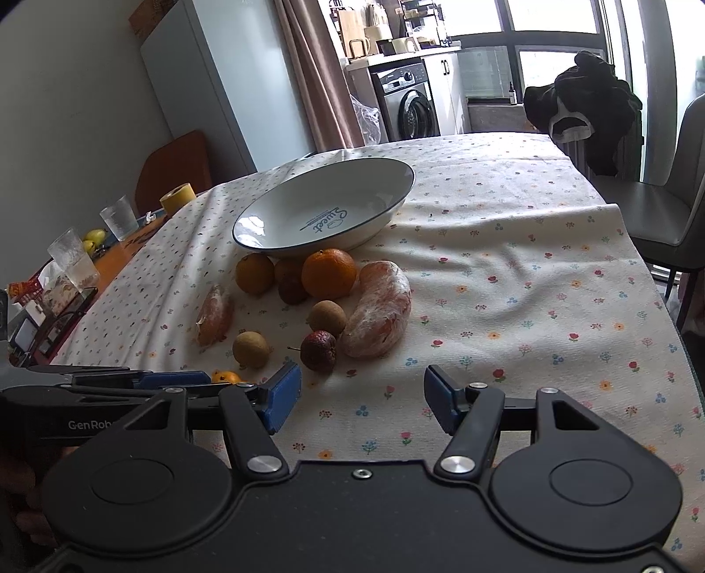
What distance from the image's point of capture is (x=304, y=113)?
1.209 m

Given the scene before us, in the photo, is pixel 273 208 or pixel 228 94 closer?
pixel 273 208

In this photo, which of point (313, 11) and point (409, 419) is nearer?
point (409, 419)

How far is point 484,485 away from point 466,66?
307.5cm

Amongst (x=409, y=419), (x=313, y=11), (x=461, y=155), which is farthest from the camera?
(x=313, y=11)

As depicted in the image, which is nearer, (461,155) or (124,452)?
(124,452)

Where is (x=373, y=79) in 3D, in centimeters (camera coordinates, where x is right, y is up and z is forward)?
(6.2, 108.9, 145.2)

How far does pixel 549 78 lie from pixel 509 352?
9.349ft

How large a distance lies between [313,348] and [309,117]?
1.275 meters

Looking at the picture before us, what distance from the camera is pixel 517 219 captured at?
262 mm

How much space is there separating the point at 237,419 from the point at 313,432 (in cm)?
11.5

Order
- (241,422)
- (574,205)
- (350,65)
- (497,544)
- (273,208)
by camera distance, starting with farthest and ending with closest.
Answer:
(350,65), (273,208), (574,205), (241,422), (497,544)

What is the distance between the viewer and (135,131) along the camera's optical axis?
1.079 m

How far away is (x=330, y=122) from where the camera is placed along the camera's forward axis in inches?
48.90

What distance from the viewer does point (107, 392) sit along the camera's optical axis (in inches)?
4.54

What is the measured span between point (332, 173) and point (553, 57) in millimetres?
2656

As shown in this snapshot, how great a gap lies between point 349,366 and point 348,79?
1.539 m

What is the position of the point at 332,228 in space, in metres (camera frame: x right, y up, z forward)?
(-0.031, 0.066, 0.343)

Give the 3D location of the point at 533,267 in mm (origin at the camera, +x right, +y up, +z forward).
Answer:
(131, 17, 226)

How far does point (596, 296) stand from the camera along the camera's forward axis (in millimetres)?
188

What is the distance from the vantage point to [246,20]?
0.856 metres

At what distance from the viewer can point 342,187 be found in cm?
40.0

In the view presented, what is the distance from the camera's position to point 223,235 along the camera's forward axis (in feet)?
1.415
